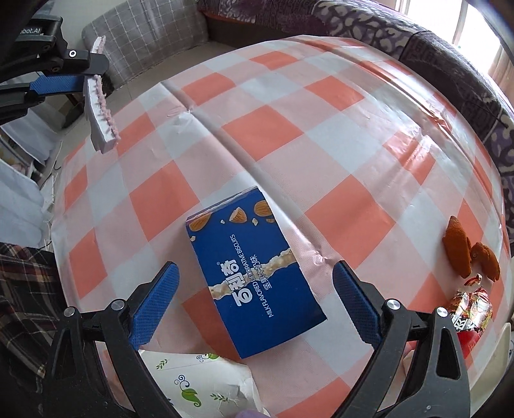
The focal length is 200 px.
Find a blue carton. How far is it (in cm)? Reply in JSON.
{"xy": [265, 301], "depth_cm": 10.2}
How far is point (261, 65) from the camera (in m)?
0.224
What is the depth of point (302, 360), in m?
0.102
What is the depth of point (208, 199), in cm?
15.1
